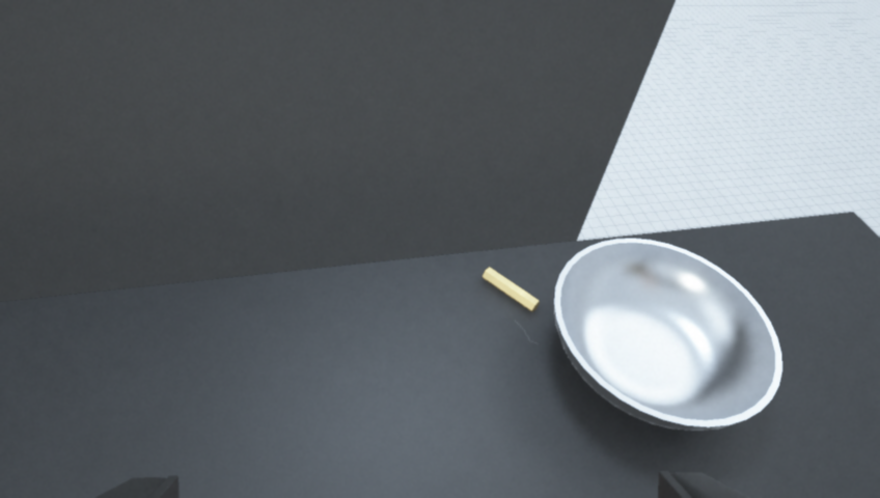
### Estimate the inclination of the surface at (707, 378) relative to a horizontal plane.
29°

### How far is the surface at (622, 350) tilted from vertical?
90°

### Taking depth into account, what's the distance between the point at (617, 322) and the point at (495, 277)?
7.7 centimetres

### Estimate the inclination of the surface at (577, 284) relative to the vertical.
35°

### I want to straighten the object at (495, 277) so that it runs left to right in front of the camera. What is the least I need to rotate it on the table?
40°

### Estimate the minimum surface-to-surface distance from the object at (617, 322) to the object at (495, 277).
1.7 centimetres

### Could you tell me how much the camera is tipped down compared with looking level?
47°

